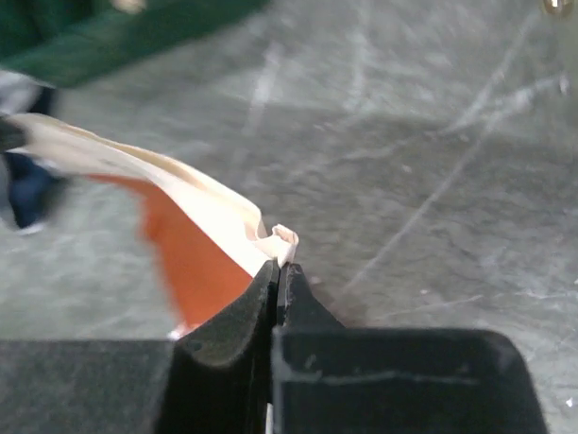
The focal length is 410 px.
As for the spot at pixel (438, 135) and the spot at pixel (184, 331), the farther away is the spot at pixel (184, 331).
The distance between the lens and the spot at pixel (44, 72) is 44.7 cm.
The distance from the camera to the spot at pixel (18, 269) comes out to 50.7 cm.
